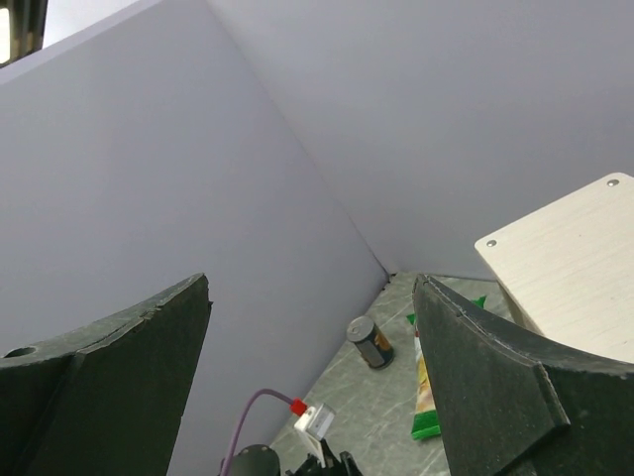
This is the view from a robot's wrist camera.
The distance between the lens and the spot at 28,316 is 648 mm.
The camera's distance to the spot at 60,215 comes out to 676 mm.
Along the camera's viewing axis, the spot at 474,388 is 88 mm out.
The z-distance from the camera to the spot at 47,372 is 64 mm.
